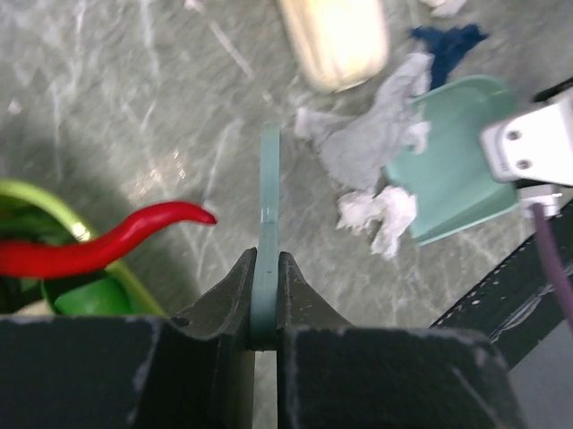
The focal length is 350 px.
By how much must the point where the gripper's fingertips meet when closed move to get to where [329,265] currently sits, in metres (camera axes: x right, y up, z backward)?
(0.053, -0.034, -0.218)

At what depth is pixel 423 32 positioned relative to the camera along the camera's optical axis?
35.4 cm

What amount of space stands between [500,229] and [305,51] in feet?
0.982

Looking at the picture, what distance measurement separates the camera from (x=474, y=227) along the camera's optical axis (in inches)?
15.59

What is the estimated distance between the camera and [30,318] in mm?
36

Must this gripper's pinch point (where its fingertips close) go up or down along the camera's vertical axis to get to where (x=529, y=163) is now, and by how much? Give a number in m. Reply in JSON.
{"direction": "up", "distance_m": 0.052}

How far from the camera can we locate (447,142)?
14.17 inches

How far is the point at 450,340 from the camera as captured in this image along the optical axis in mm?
35

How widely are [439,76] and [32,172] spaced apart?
15.60 inches

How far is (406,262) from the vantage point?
1.261ft

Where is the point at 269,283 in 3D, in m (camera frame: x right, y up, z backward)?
(-0.005, -0.019, -0.101)

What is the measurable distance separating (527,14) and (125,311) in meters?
0.487

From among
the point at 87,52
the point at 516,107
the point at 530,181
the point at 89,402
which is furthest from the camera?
the point at 516,107

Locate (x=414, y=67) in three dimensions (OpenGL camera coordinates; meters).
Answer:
(0.125, 0.145, -0.337)

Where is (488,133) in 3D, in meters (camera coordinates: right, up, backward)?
(0.134, 0.055, -0.229)

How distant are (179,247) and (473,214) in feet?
1.007

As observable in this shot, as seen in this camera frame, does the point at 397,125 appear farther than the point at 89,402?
Yes

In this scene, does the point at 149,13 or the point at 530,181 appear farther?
the point at 149,13

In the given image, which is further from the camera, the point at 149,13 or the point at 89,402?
the point at 149,13

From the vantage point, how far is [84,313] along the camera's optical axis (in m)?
0.217

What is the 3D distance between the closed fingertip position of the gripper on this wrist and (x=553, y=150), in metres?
0.187

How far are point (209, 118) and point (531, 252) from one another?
0.398 metres

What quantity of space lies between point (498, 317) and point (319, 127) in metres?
0.313

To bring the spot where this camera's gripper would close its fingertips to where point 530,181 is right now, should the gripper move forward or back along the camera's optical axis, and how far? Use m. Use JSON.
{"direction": "forward", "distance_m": 0.076}

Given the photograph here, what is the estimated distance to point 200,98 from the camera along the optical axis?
322mm

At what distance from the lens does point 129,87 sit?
0.309 meters

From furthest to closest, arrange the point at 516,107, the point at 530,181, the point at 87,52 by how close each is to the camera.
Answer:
the point at 516,107, the point at 87,52, the point at 530,181
